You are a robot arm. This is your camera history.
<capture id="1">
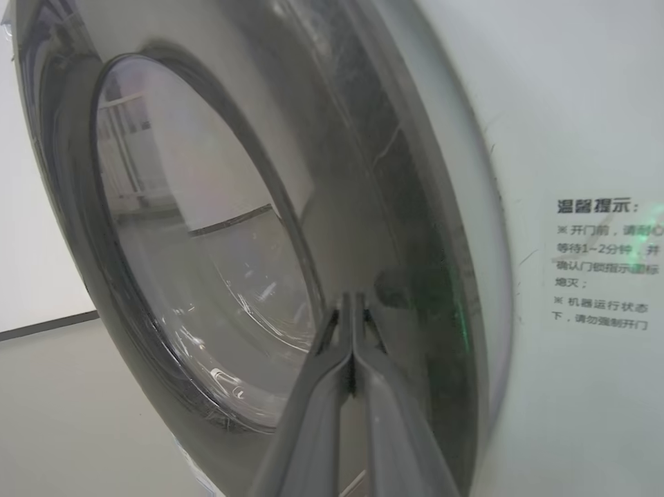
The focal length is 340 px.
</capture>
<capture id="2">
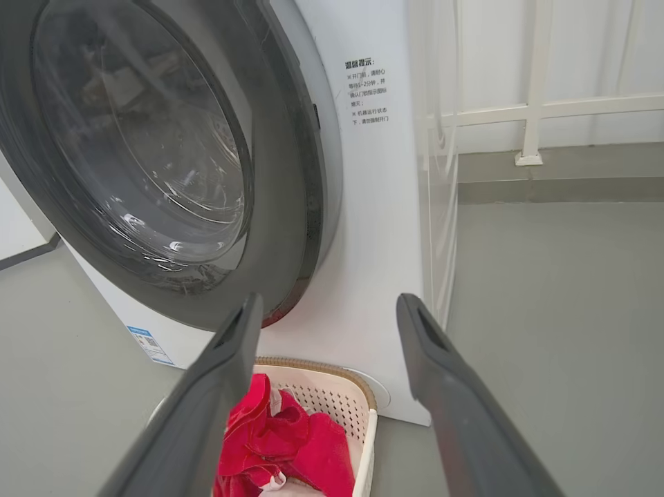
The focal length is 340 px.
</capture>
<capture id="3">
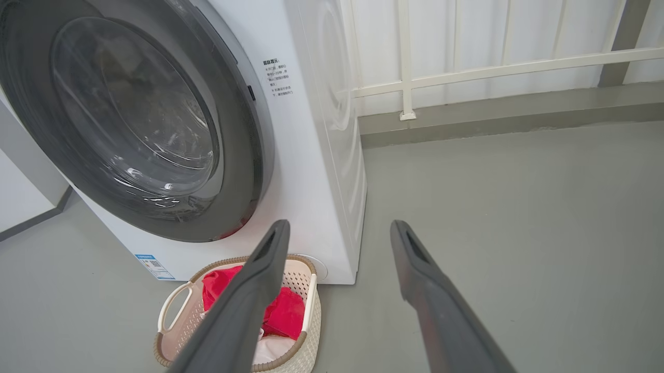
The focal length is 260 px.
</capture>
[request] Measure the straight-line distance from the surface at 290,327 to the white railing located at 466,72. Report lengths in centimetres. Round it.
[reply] 119
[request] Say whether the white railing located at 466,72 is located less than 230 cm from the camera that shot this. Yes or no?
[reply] yes
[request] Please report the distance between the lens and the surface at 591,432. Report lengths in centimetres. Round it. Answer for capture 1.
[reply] 12
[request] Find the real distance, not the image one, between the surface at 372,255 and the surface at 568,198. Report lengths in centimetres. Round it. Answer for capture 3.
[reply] 57
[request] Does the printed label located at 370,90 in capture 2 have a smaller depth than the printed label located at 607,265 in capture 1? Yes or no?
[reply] no
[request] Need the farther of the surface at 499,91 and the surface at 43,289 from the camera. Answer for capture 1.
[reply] surface at 43,289
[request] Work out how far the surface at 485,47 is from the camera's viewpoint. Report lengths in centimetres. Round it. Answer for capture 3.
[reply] 108
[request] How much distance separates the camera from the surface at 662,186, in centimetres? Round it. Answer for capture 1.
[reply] 9
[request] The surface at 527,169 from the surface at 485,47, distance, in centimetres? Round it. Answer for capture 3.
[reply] 60
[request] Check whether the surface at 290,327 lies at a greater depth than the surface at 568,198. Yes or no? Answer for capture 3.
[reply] no
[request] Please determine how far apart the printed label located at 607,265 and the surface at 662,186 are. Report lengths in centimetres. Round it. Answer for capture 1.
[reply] 3
